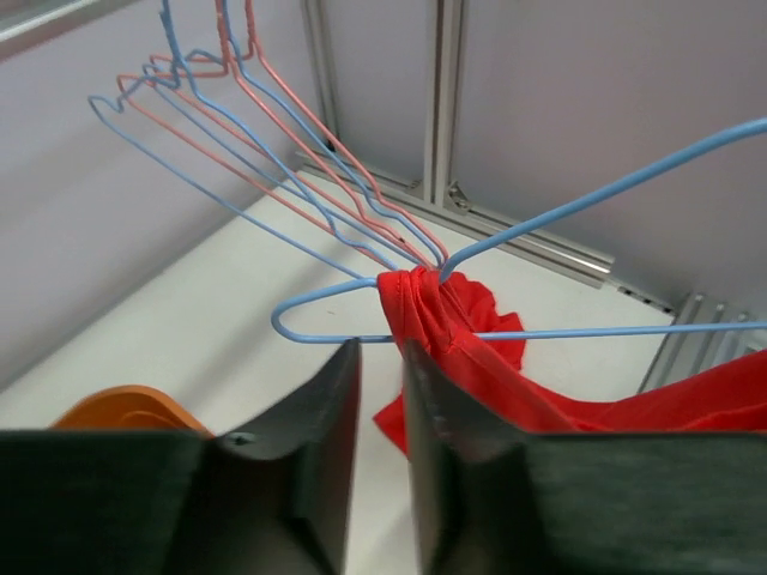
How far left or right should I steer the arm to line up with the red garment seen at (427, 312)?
right 1.7 cm
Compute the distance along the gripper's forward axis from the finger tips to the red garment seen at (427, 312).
2.6 cm
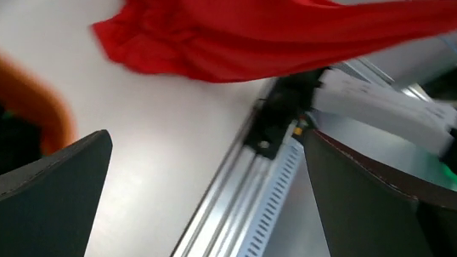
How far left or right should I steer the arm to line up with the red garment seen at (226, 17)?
right 2.3 cm
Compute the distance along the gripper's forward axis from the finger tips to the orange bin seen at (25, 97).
17.1 cm
